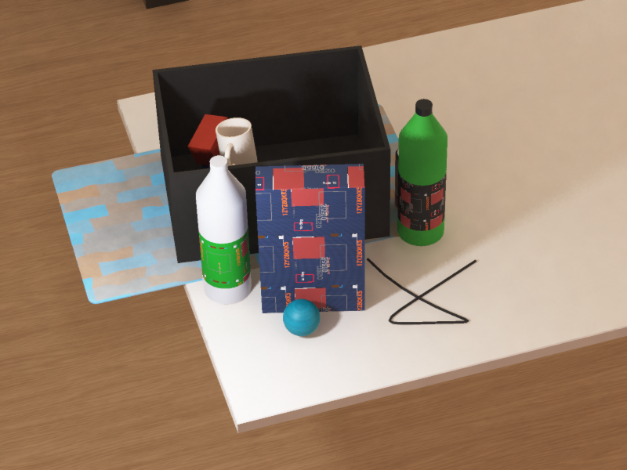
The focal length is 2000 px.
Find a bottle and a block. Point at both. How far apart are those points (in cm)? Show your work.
Bottle: pixel (422, 178), depth ~ 360.7 cm
Block: pixel (205, 139), depth ~ 369.9 cm
Difference in the image plane ~ 40.2 cm
Depth difference = 369.9 - 360.7 = 9.2 cm
Total distance = sqrt(difference in the image plane**2 + depth difference**2) = sqrt(40.2**2 + 9.2**2) = 41.2 cm
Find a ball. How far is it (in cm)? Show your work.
Pixel: (301, 317)
Edge pixels: (283, 317), (319, 317)
Span in pixels = 319 - 283 = 36 px
True span ~ 6.4 cm
Distance from the camera = focal length * true span / span in pixels = 2000 * 6.4 / 36 = 355.6 cm
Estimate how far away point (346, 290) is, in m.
3.577
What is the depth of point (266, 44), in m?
5.469
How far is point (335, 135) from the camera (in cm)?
394.3
